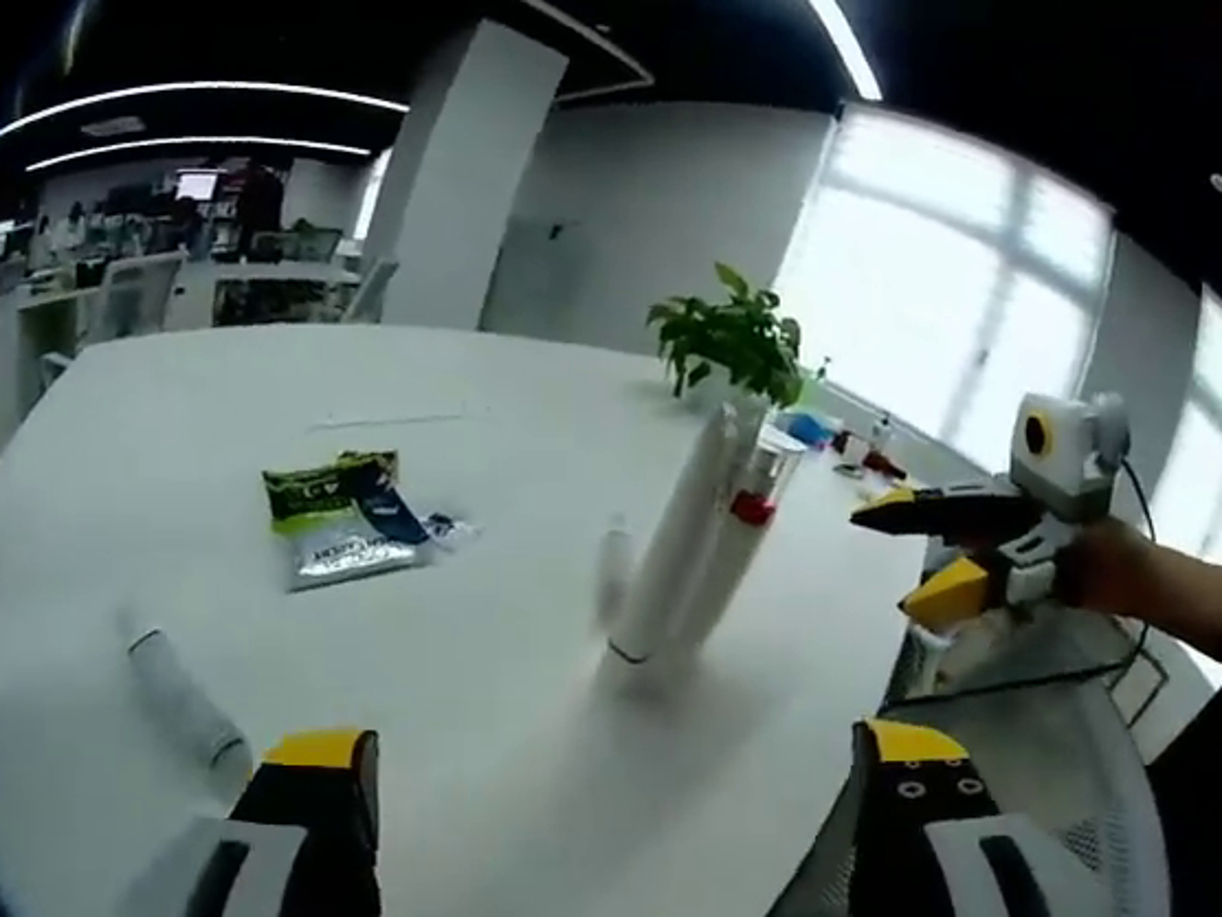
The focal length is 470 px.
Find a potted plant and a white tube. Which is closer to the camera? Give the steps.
Potted plant: pixel (739, 333), depth: about 93.6 cm
White tube: pixel (680, 546), depth: about 22.2 cm
Compare the depths: 22.2 < 93.6
Closer: white tube
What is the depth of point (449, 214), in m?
2.35
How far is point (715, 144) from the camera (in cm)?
224.1
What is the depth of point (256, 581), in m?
0.24
